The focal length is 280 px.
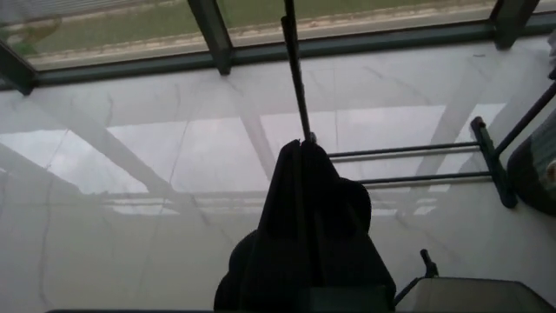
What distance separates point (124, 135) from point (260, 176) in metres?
0.80

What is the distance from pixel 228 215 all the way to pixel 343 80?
89.1 centimetres

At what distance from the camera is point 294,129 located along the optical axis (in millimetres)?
1366

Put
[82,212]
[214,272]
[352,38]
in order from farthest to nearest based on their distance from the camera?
1. [352,38]
2. [82,212]
3. [214,272]

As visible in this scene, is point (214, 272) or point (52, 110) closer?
point (214, 272)

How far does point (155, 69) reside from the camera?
1.71 m

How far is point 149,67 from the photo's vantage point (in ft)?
5.60

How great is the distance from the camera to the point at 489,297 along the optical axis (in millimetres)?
692

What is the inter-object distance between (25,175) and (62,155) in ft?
0.66

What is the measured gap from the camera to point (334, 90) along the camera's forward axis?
1.45 m

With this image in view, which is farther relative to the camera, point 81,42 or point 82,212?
point 81,42

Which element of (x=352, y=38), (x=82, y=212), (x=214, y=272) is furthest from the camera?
(x=352, y=38)

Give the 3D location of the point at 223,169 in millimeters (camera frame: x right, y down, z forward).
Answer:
(-235, 50, 1305)

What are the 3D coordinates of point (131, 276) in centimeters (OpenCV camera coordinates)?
(-55.6, 45.7, 109.9)

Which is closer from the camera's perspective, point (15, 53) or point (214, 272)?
point (214, 272)

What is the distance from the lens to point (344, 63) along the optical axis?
152.4 cm

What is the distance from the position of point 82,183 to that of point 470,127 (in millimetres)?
1813

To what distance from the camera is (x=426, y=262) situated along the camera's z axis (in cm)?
88.2

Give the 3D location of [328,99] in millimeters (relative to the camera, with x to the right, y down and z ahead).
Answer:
(269, -294, 1425)

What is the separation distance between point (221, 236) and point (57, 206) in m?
0.83

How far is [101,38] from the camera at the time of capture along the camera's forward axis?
1640 millimetres

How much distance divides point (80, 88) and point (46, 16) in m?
0.41

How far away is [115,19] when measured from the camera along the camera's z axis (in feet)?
5.01
